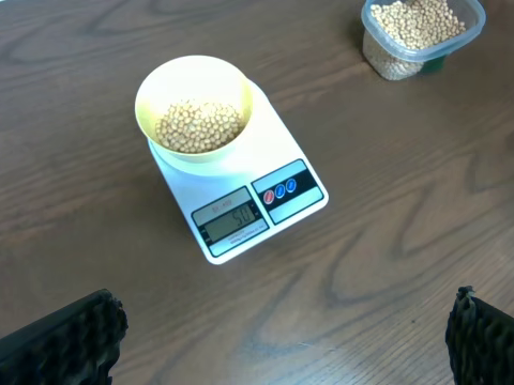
Exceeds 10 inches in width: the pale yellow bowl? (Y/N) N
The display at column 238, row 217 to the white scale at column 245, row 194, how far (inches)? Number only. 1.1
How far back from the lens is the white scale (inches)? Number only. 15.0
